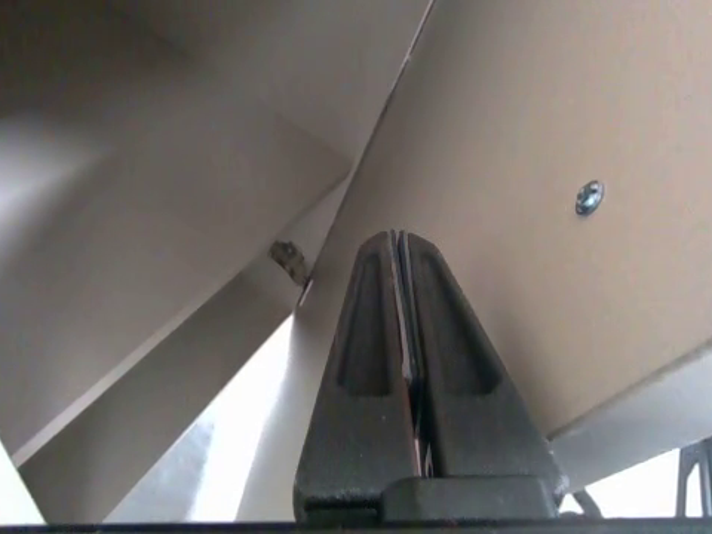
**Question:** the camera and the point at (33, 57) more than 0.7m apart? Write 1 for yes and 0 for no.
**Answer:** 0

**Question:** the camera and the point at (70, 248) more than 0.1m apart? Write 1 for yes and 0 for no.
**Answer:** 1

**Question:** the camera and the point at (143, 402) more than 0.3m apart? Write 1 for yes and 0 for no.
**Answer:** 1

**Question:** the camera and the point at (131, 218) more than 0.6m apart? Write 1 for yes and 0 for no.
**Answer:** 0

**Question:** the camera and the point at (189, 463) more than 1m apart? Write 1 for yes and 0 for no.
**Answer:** 0

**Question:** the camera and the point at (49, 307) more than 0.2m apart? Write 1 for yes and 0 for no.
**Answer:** 1

